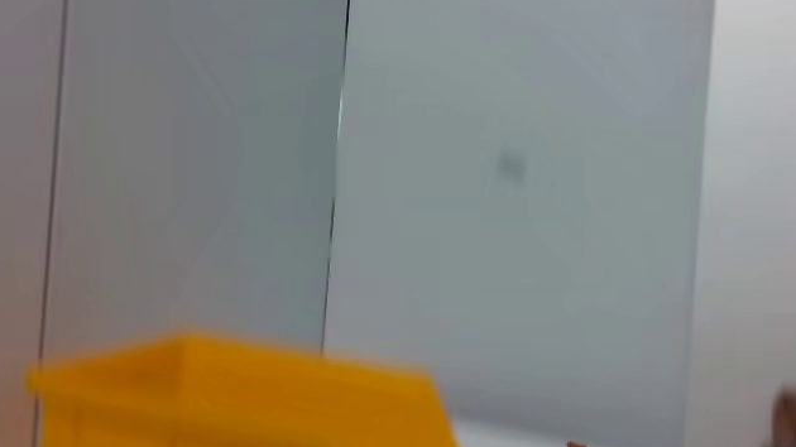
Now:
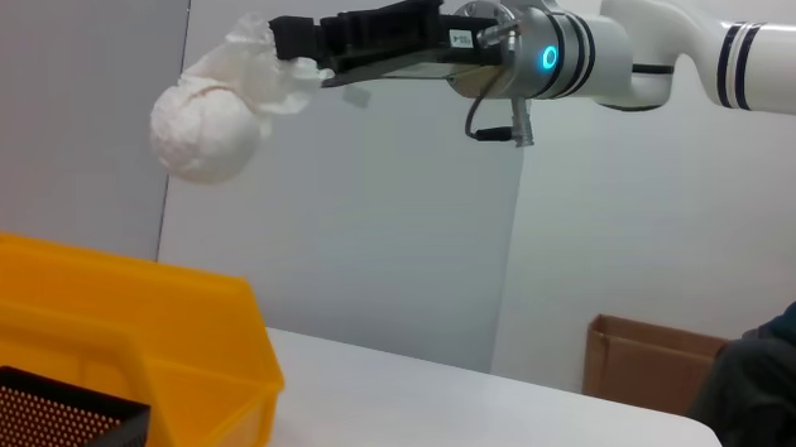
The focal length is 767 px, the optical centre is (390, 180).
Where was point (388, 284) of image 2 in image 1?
[560, 370]
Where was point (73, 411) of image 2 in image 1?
out of view
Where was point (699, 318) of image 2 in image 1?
out of view
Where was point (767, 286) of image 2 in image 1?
out of view
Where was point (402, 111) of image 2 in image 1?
[560, 186]
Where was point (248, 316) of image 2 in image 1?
[431, 411]
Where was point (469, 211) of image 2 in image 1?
[643, 287]
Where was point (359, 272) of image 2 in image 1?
[528, 357]
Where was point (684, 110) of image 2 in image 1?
out of view
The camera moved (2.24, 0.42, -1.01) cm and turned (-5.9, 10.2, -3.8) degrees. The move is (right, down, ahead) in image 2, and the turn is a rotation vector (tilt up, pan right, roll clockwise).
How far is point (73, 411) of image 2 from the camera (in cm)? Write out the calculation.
In image 1: out of view, so can't triangulate
Estimated depth ≈ 31.3 cm
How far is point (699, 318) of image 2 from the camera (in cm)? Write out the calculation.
In image 1: out of view, so can't triangulate
Estimated depth ≈ 302.8 cm
